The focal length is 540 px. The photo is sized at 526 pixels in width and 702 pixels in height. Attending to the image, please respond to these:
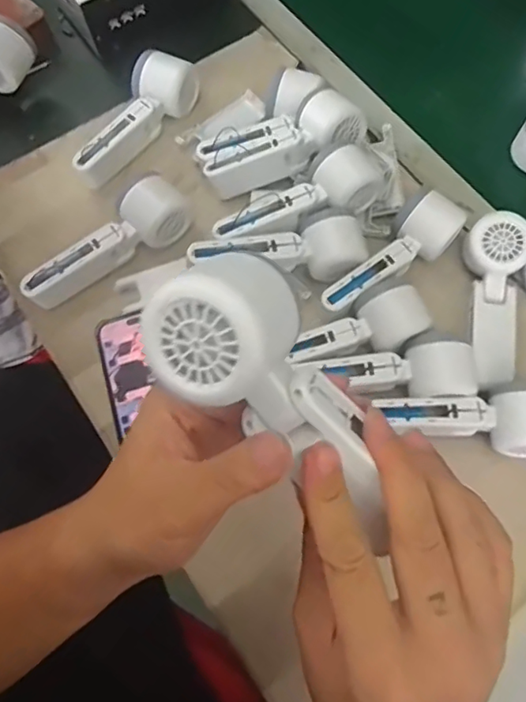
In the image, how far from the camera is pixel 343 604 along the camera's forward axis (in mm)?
218

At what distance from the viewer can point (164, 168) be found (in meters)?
0.574

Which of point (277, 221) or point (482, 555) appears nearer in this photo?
point (482, 555)

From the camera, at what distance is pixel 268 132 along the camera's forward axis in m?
0.536

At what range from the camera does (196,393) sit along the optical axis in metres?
0.231

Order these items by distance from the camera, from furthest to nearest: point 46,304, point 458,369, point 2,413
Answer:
point 2,413 → point 46,304 → point 458,369

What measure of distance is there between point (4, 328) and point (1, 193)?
212 mm

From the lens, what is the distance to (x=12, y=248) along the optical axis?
0.553 meters

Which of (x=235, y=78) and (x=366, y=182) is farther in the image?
(x=235, y=78)

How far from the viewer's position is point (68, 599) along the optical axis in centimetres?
29.1

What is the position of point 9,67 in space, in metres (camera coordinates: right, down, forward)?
(-0.260, -0.291, 0.546)

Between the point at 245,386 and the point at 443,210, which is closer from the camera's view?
the point at 245,386

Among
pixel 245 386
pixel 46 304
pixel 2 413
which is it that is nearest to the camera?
pixel 245 386

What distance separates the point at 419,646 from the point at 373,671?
2.0 cm

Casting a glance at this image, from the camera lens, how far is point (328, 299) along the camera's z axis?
0.486 metres

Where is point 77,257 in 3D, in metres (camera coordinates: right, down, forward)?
(-0.168, -0.086, 0.498)

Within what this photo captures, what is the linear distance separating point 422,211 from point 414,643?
383 mm

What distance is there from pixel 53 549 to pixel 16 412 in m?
0.359

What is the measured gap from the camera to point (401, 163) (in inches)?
21.82

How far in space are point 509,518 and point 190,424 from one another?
0.325 m

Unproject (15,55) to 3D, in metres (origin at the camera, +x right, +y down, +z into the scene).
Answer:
(-0.250, -0.300, 0.538)

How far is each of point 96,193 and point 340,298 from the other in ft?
0.914

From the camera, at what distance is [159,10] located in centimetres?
59.7
